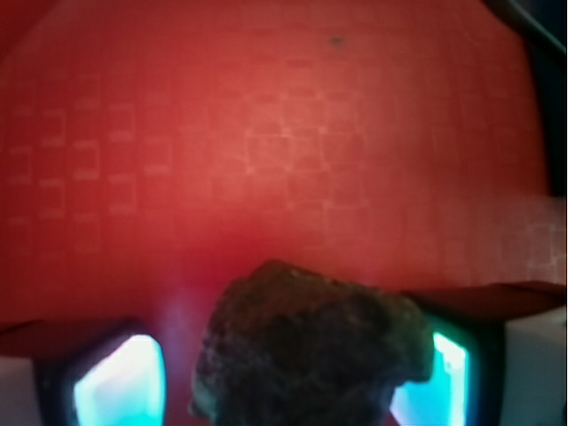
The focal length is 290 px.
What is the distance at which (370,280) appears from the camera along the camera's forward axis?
0.263ft

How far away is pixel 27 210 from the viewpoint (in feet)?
0.25

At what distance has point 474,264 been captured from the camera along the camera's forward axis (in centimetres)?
8.2

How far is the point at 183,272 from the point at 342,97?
0.213ft

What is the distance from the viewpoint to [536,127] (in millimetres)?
83

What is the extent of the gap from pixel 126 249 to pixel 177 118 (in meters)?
0.04

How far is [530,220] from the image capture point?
0.08 metres

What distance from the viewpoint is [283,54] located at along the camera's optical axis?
0.08m

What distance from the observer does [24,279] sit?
0.07 m

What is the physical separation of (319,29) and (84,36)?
0.219ft

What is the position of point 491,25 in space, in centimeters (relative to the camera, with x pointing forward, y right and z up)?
(8.2, 7.0, 6.1)

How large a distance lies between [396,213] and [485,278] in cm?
3.3

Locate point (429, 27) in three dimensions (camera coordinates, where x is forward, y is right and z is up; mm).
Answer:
(82, 48, 57)

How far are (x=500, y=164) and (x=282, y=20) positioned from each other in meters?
0.08

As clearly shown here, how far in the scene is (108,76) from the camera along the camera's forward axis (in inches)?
3.05

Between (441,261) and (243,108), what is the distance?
0.230ft

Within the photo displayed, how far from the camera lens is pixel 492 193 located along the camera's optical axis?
0.270 ft

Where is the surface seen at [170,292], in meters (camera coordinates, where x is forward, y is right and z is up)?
(0.078, -0.026, -0.020)
